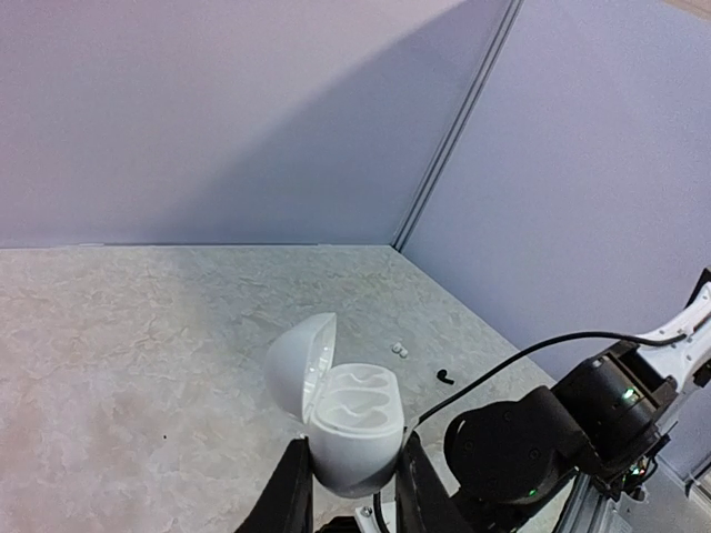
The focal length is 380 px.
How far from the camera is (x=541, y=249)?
0.82 m

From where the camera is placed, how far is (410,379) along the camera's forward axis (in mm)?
557

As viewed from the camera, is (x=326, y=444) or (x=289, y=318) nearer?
(x=326, y=444)

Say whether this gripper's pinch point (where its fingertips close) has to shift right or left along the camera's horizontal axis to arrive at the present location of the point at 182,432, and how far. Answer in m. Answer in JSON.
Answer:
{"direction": "left", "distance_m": 0.169}

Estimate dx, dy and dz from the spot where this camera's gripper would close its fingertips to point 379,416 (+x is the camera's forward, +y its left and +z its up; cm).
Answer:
(-1.0, -0.6, 1.6)

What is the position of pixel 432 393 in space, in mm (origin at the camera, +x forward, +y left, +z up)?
(547, -123, -203)

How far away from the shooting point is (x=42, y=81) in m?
0.34

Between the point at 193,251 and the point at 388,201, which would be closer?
the point at 193,251

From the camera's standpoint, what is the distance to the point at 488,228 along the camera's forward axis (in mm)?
920

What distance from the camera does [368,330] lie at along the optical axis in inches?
24.81

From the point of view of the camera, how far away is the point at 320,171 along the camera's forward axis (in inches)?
30.01

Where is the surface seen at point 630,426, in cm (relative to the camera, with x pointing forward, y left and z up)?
(18.3, -17.9, -10.7)

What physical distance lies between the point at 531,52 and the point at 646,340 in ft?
2.84

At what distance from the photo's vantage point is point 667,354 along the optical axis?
0.22 m

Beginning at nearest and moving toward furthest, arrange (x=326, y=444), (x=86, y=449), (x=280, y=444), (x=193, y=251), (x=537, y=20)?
(x=326, y=444), (x=86, y=449), (x=280, y=444), (x=193, y=251), (x=537, y=20)

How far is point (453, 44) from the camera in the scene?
2.568ft

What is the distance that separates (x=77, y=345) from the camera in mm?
341

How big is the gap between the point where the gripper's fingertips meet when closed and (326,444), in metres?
0.02

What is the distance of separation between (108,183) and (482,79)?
2.986 ft

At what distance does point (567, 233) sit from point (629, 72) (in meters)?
0.42

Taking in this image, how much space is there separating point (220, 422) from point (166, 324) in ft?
0.52

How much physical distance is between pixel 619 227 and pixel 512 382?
1.373ft

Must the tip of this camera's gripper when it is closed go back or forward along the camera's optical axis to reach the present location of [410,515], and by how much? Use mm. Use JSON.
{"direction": "back", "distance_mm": 22}

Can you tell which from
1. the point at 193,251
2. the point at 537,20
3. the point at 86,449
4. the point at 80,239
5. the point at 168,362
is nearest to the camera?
the point at 86,449

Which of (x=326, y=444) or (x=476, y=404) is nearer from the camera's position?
(x=326, y=444)

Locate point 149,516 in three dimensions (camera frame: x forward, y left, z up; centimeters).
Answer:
(23.4, 16.9, -21.3)

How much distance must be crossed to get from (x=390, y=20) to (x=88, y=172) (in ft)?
1.99
